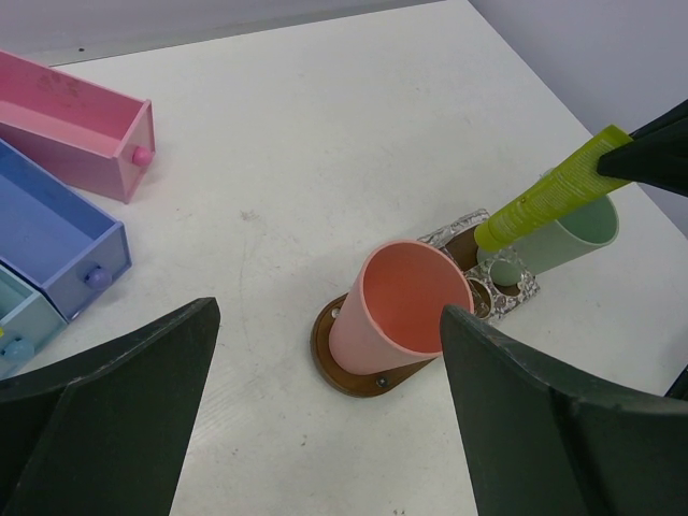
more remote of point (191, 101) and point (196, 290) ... point (191, 101)
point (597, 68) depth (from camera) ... 0.71 metres
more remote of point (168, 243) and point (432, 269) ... point (168, 243)
